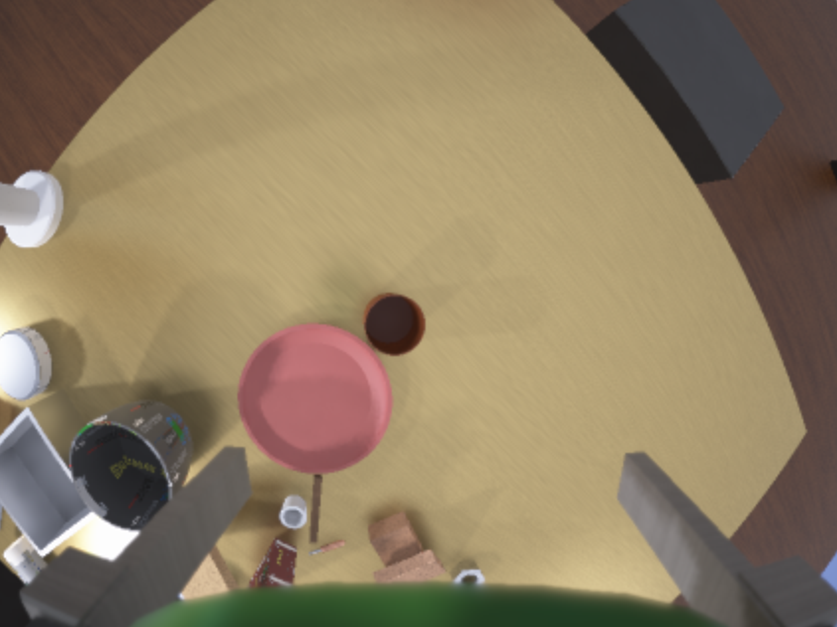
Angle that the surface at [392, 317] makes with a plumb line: 90 deg
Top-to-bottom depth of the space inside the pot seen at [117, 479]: 10.1 centimetres
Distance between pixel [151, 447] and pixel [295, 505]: 17.9 centimetres
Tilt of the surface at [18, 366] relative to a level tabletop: 0 deg
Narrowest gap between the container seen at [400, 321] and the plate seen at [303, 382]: 0.7 centimetres
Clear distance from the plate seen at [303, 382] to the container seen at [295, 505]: 3.8 centimetres
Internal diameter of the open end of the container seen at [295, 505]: 2.3 centimetres
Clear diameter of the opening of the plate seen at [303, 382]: 15.9 centimetres
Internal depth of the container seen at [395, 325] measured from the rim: 5.9 centimetres
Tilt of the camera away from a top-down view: 11 deg
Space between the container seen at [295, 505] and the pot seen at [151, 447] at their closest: 11.3 centimetres
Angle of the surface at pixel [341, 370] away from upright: 90 deg
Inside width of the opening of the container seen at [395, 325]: 5.6 centimetres
